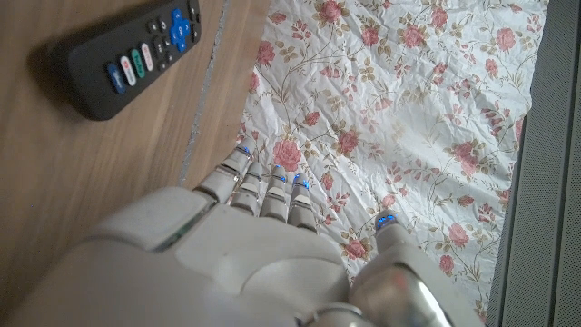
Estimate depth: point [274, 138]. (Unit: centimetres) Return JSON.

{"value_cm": 54.7}

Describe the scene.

A pale robotic hand with blue marks on its fingertips reaches over a crumpled floral sheet. A black remote with colorful buttons lies on a wood-look surface to the left, and a dark grey textured surface runs along the right edge.

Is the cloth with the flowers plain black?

No, it's white with pink-red flowers.

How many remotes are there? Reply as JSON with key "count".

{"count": 1}

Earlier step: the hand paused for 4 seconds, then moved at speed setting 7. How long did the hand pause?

The hand paused for 4 seconds.

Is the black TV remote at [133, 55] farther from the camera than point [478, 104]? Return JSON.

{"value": false}

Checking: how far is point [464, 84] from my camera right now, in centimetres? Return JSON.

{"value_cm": 57.4}

